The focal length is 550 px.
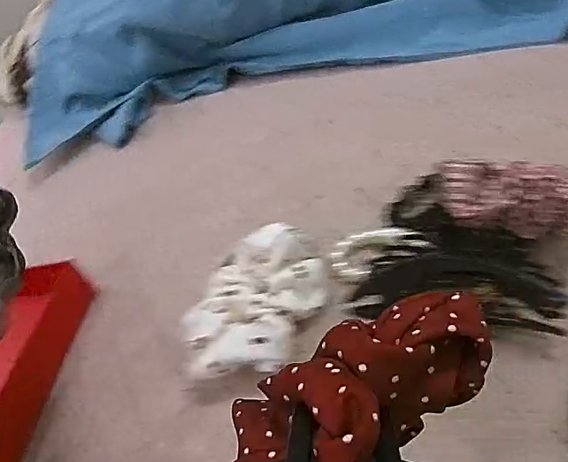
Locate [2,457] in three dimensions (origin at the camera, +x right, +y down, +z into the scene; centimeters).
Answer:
(-19.2, 14.4, 30.5)

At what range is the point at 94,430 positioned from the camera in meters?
0.313

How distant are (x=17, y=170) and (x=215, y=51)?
0.335m

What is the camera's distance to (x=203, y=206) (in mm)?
437

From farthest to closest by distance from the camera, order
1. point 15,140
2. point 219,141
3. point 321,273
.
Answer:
point 15,140, point 219,141, point 321,273

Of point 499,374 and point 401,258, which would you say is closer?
point 499,374

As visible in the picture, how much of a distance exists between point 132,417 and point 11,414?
0.094 metres

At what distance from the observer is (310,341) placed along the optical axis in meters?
0.295

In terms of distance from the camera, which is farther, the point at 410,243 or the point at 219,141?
the point at 219,141

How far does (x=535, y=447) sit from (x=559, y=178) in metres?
0.128

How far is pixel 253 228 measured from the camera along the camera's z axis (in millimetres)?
388

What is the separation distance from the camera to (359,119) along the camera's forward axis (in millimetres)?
435

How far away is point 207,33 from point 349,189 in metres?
0.315

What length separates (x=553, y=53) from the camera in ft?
1.306

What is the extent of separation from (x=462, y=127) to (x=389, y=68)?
5.15 inches

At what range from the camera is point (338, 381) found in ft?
0.379

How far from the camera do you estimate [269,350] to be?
27.5cm

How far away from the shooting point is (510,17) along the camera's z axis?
45.1 centimetres

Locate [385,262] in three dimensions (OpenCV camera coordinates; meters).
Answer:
(0.049, 0.015, 0.261)

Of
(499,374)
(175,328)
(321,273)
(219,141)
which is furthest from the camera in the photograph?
(219,141)

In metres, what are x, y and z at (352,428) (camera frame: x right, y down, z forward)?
(0.014, 0.040, 0.104)

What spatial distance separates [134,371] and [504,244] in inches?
9.41

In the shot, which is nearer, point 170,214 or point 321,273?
point 321,273
